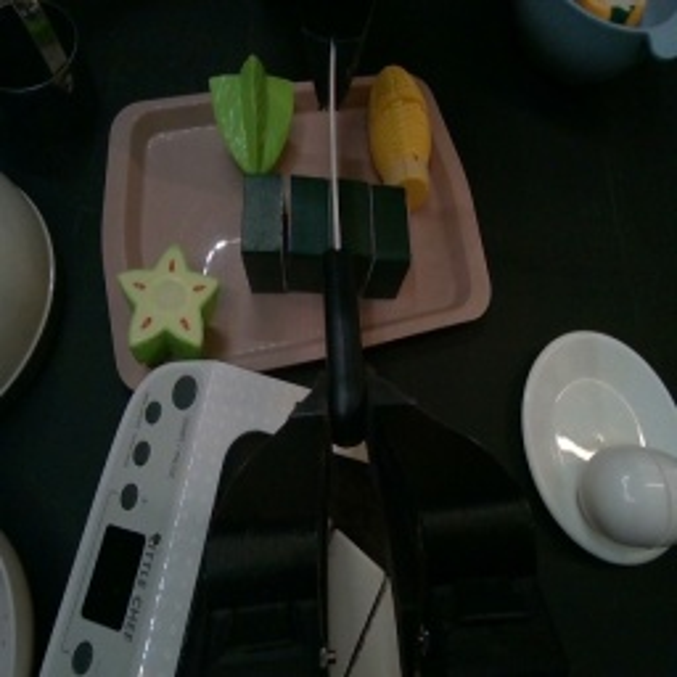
Query: Which is the more distant of the spot at column 173, row 490 and the spot at column 260, row 112?
Result: The spot at column 260, row 112.
Query: point column 54, row 585 vs point column 469, row 506, which is further away
Result: Point column 54, row 585.
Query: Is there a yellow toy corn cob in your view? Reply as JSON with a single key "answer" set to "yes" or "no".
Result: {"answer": "yes"}
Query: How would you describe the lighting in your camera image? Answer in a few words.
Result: Dim and dark
Query: Tell me the distance between the spot at column 260, row 112 and the spot at column 173, row 490. In mm, please.
Result: About 181 millimetres.
Query: How far from the camera would you say point column 17, row 207 is, in mm?
Result: About 222 millimetres.
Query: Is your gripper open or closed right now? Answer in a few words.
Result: Closed on a black handle
